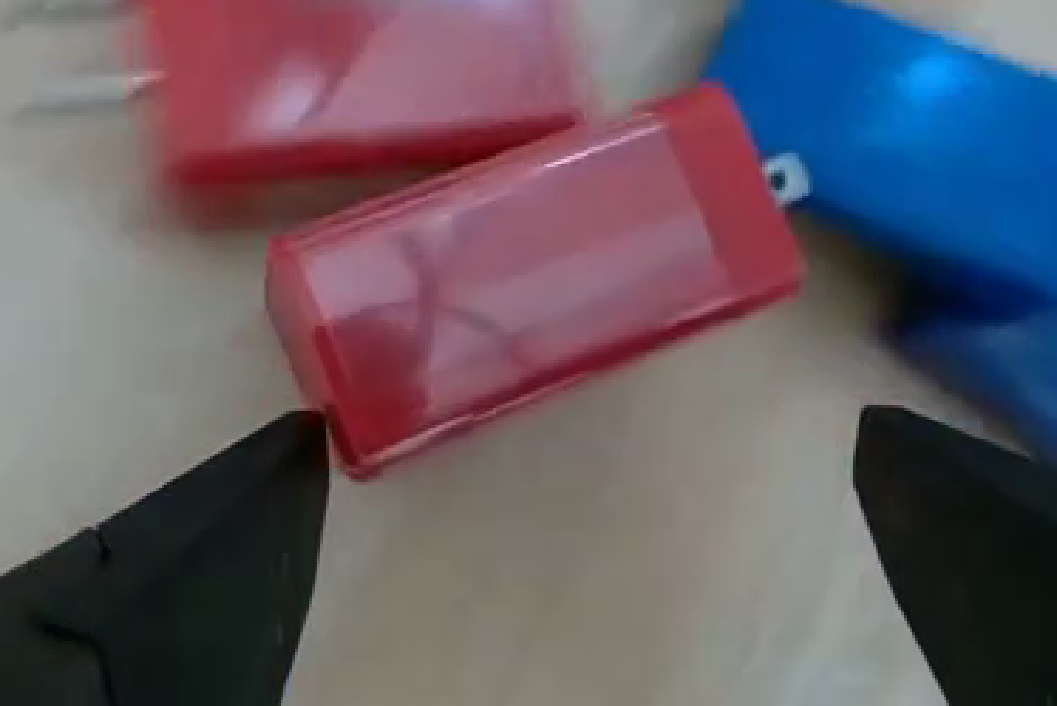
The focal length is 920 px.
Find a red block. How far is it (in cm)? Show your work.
Pixel: (480, 287)
Edges: (482, 161), (576, 380)
Apparent size = √((576 − 482)² + (380 − 161)²) = 238 px
True size ≈ 2.7 cm
Depth = focal length × true size / apparent size = 920 × 2.7 / 238 = 10.4 cm
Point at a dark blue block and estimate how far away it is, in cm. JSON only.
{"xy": [953, 146], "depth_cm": 14.0}
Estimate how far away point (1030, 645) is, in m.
0.077
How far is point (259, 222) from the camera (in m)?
0.138
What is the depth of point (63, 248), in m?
0.131
